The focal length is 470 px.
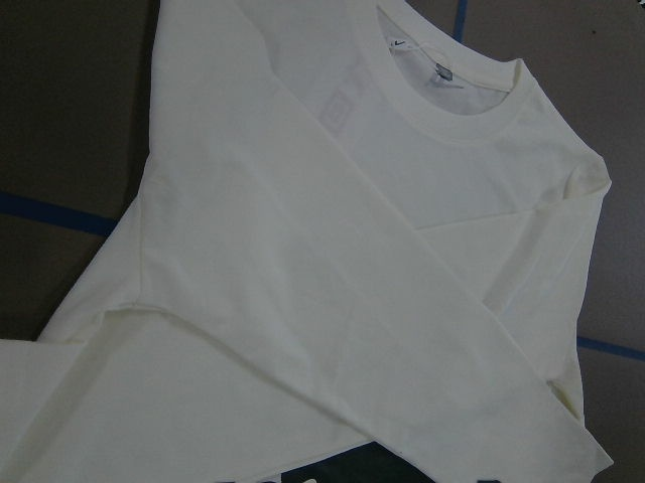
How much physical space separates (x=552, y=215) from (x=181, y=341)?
1.173 ft

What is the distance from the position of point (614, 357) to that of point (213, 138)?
1.522 ft

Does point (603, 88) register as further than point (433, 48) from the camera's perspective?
Yes

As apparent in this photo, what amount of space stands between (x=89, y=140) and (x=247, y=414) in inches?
6.99

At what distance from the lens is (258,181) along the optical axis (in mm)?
292

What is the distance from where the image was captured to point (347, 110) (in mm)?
328

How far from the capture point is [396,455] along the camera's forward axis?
1.098 ft

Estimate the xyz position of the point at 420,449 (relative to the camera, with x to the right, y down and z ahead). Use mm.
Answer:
(72, 151, 345)

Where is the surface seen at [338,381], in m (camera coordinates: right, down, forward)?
(0.010, 0.092, 0.313)

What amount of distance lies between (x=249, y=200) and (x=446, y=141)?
17.9cm

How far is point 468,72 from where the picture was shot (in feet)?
1.290

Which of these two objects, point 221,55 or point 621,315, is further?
point 621,315

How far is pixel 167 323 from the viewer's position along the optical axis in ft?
0.853

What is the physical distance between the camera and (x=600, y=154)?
0.493 meters

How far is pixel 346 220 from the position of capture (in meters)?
0.324

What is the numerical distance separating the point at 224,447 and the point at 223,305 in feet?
0.270

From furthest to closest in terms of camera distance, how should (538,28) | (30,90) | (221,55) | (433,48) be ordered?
(538,28) > (433,48) > (221,55) > (30,90)

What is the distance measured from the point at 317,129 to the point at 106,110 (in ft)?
0.427

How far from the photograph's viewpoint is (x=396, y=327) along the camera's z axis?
33.9 cm

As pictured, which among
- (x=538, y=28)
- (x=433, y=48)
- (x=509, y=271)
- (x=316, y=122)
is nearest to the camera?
(x=316, y=122)

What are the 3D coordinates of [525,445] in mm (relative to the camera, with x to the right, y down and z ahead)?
(175, 174, 405)

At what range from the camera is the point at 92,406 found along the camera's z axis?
24.0 cm
